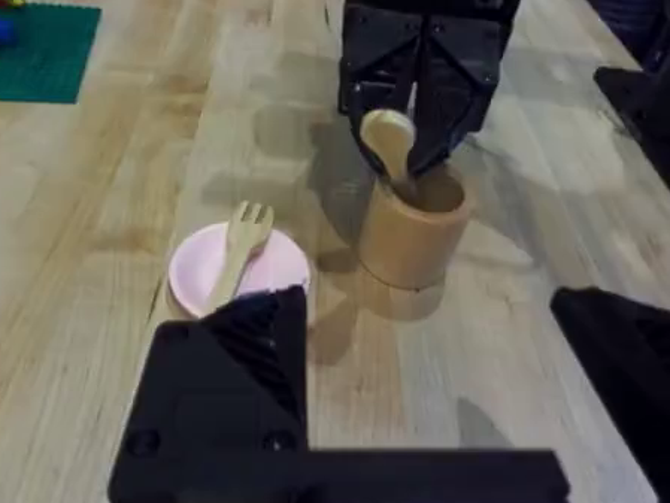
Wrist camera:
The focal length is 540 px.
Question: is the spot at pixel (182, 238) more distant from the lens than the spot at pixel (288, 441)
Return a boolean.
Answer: true

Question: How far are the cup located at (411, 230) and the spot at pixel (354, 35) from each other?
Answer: 0.116 meters or so.

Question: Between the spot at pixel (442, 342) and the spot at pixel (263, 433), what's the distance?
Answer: ~0.222 meters

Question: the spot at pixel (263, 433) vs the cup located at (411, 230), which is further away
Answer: My answer is the cup located at (411, 230).

